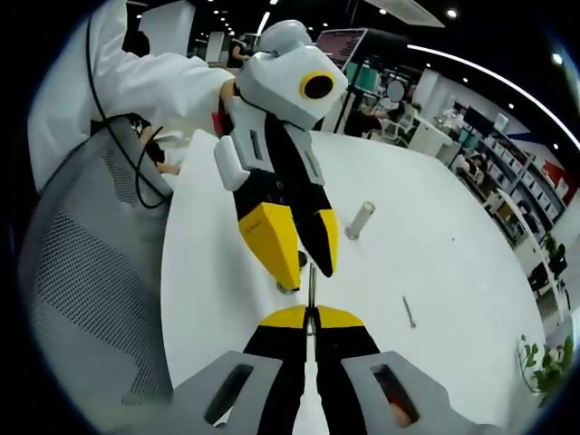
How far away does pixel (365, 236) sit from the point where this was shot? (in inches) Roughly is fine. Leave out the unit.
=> 12
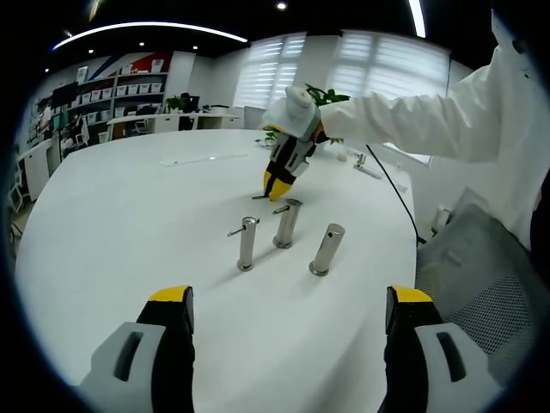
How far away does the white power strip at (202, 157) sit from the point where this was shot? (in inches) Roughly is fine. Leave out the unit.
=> 20
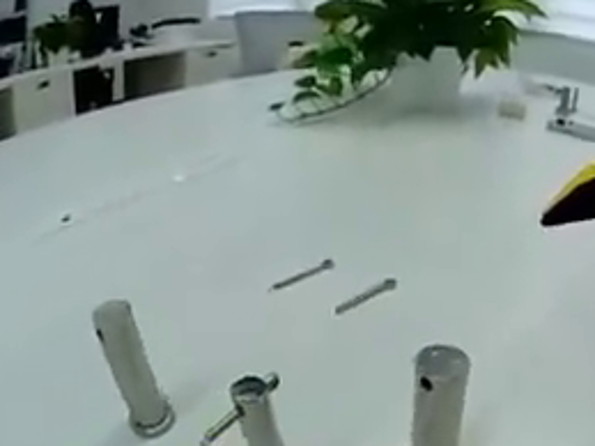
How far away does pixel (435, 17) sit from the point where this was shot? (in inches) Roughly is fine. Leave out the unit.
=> 30
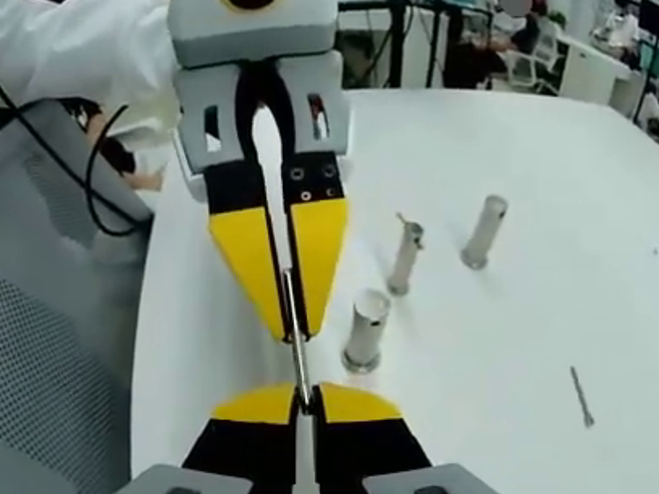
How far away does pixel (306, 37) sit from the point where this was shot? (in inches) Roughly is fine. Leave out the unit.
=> 5
